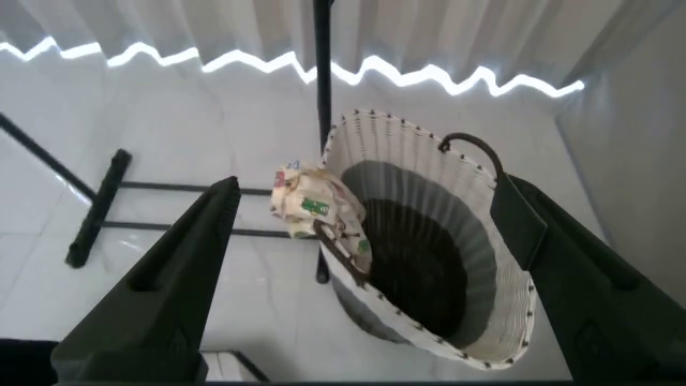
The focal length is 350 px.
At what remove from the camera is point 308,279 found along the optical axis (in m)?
0.987

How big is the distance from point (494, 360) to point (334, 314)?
20.12 inches

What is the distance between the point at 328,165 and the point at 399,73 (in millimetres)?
874

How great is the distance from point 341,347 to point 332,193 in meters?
0.514

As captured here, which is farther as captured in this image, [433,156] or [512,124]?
[512,124]

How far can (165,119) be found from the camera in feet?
4.110

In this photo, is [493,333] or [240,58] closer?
[493,333]

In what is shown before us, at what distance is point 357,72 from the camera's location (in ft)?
4.485

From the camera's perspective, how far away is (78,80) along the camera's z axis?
131.8 centimetres

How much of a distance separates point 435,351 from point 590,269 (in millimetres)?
465

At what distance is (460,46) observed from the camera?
1267mm

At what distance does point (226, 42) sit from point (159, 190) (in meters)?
0.603

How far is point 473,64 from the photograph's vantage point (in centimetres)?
133.2

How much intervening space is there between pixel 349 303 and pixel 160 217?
68.5 centimetres

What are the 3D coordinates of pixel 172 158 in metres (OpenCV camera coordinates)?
(-0.580, -0.110, 1.180)

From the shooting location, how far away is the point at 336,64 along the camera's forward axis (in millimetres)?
1365

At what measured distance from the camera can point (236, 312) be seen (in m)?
0.940

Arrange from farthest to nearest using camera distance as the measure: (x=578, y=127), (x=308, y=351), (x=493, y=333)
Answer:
(x=578, y=127) > (x=308, y=351) > (x=493, y=333)

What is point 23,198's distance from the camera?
1.086m

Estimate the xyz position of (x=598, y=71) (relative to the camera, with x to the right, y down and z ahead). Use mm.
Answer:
(868, -401, 1161)

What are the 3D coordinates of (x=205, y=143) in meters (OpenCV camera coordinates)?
(-0.479, -0.166, 1.214)

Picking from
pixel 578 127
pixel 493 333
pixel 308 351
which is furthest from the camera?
pixel 578 127

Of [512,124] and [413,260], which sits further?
[512,124]
